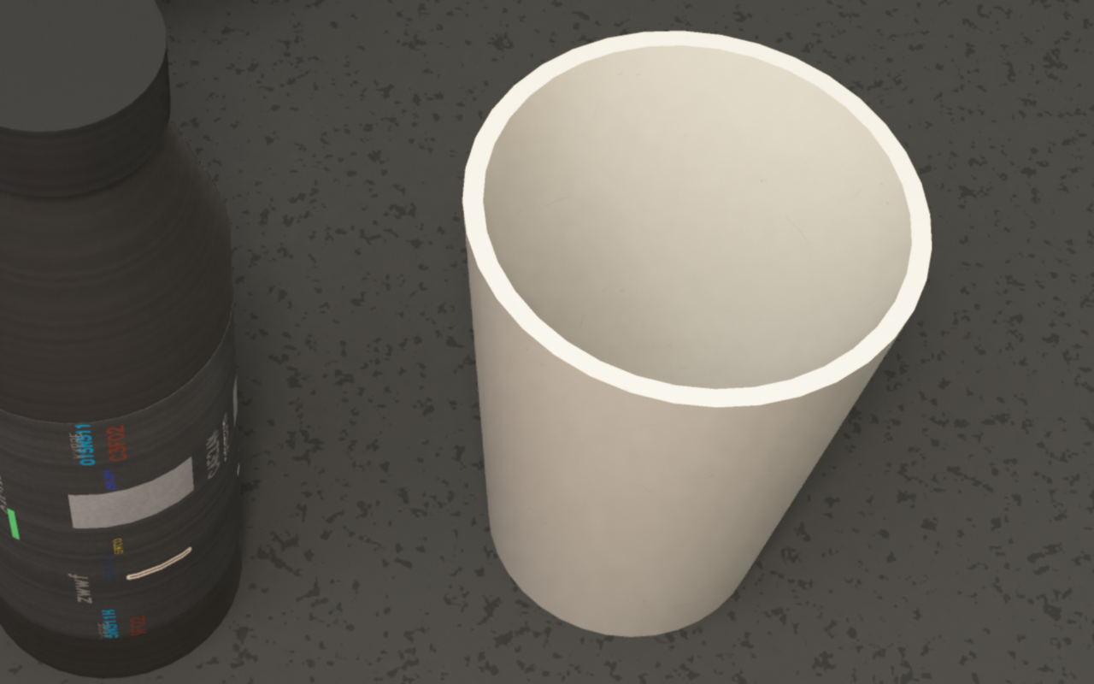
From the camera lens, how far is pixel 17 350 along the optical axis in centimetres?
30.5

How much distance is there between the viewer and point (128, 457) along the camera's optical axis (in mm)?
329

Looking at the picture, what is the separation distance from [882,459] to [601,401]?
117mm

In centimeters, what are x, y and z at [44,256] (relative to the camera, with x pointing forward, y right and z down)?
(29.6, -6.6, -1.1)

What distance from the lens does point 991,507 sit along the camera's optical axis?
42.2 centimetres

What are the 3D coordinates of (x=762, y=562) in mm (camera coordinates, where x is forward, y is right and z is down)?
(411, 39, 40)

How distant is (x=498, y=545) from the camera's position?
402mm

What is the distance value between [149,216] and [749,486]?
0.104 m

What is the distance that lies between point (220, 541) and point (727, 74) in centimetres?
11.3

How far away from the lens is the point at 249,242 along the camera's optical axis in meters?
0.440

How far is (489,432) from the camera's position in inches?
14.53

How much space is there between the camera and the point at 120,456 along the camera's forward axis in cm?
32.8

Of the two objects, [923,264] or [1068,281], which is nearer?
[923,264]

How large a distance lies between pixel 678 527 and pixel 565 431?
3.0cm

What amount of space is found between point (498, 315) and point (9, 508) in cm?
8.1

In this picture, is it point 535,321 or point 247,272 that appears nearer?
point 535,321

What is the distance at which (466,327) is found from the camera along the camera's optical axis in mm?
434

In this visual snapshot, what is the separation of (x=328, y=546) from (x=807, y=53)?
0.518 ft

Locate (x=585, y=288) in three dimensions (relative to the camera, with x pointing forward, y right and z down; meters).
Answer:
(0.395, 0.007, -0.009)

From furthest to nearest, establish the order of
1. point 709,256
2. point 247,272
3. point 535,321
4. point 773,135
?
1. point 247,272
2. point 709,256
3. point 773,135
4. point 535,321

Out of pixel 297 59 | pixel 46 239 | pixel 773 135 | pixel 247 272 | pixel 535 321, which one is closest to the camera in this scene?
pixel 46 239

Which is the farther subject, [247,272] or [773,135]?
[247,272]

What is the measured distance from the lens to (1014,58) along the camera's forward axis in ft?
1.600
